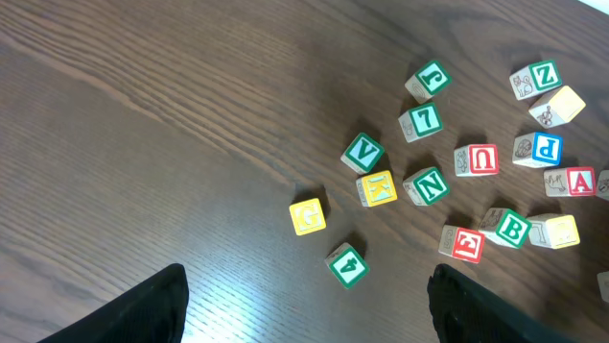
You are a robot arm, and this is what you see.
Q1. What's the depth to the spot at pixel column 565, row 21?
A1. 14.4 in.

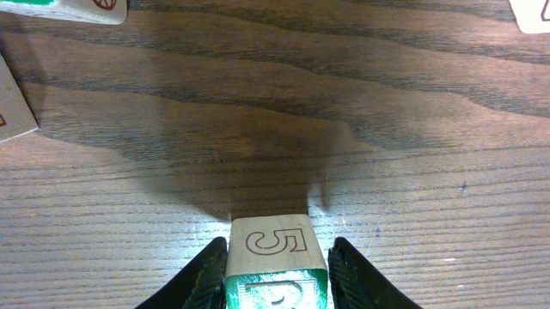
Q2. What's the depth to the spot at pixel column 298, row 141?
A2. 3.9 in.

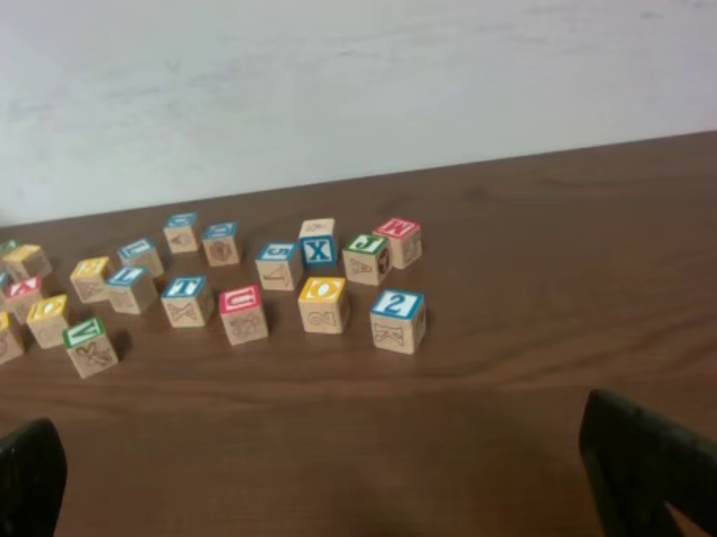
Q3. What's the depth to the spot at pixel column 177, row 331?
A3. 15.9 in.

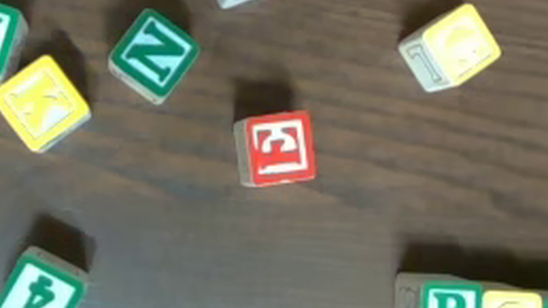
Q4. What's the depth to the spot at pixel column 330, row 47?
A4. 13.6 in.

